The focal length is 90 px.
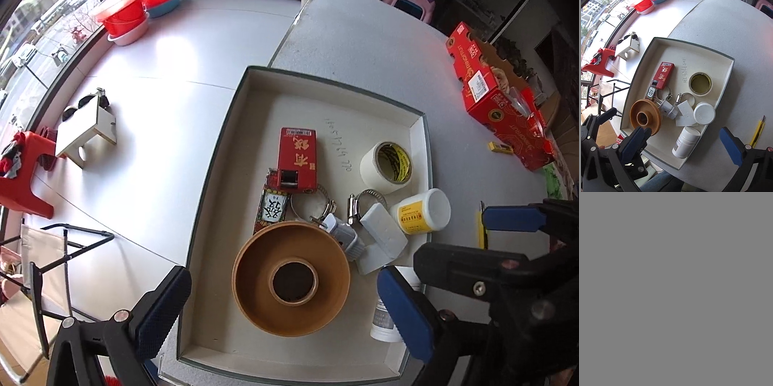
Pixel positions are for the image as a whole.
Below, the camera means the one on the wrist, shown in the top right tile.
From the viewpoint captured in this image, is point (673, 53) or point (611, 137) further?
point (611, 137)

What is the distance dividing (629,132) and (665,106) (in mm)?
158

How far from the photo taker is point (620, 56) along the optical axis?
34.84 inches

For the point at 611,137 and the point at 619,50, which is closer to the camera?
the point at 619,50

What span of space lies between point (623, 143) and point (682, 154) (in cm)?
13.5

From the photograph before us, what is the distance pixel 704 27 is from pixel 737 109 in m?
0.235

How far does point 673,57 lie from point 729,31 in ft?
0.585

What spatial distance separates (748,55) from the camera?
16.1 cm

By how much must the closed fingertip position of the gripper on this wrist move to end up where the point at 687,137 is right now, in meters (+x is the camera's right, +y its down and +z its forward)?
(0.012, 0.036, 0.034)

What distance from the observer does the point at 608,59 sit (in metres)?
1.177

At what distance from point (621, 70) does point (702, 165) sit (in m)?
1.269

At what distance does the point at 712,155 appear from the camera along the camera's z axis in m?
0.179

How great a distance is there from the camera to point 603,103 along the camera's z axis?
0.759 m

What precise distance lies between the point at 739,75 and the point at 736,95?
4.8 centimetres

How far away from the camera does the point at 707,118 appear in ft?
0.422

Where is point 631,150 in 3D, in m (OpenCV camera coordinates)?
(-0.047, 0.053, 0.070)

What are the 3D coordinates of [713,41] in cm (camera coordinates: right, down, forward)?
(9.0, -14.0, 19.0)

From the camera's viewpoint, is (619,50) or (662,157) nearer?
(662,157)

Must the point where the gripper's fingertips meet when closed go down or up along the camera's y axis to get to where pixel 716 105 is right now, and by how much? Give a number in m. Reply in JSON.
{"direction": "up", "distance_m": 0.025}

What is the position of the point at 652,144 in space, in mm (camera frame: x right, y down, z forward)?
(-72, 138, 225)

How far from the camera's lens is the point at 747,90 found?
16.3cm

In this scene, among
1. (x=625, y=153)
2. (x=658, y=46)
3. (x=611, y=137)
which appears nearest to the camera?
(x=625, y=153)

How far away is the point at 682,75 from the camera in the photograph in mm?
203

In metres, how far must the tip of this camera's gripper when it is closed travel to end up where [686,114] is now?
0.053

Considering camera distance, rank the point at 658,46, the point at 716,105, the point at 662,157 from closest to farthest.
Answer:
the point at 716,105 < the point at 662,157 < the point at 658,46

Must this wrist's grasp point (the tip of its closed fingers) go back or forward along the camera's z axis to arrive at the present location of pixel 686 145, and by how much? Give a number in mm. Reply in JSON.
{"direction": "forward", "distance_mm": 33}

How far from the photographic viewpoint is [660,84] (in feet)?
0.631
